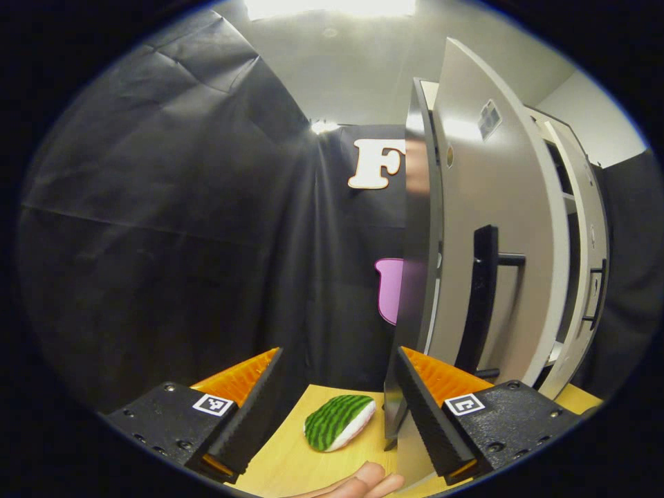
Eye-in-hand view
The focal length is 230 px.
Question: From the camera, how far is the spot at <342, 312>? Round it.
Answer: ~88cm

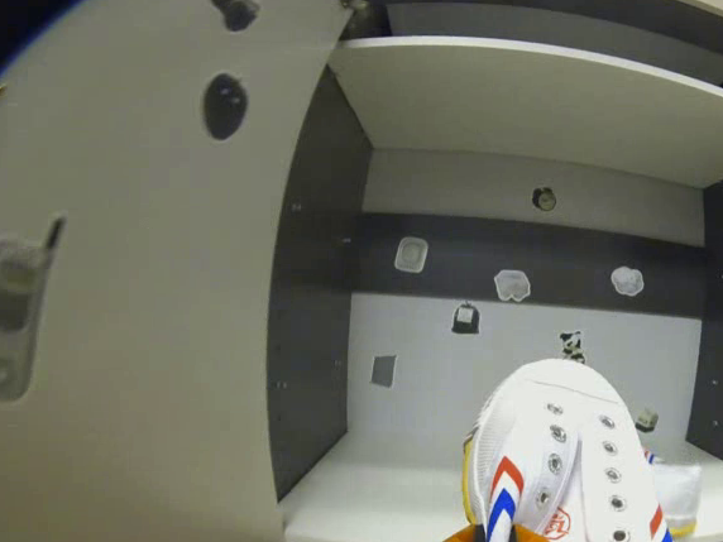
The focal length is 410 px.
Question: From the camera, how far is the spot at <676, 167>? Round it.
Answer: ~38cm

